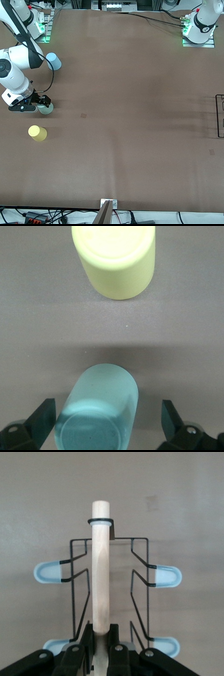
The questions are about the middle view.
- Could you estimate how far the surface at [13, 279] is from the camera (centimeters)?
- The surface at [13, 279] sits about 21.4 cm away.
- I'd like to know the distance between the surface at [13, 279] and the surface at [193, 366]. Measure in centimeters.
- roughly 23.0 cm
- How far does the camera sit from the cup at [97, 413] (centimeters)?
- I'd estimate 12.3 cm.
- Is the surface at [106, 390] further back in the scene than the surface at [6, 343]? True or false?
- false
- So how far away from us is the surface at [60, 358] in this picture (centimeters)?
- Approximately 21.5 cm.
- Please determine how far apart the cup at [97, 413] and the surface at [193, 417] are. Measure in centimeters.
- ~13.9 cm
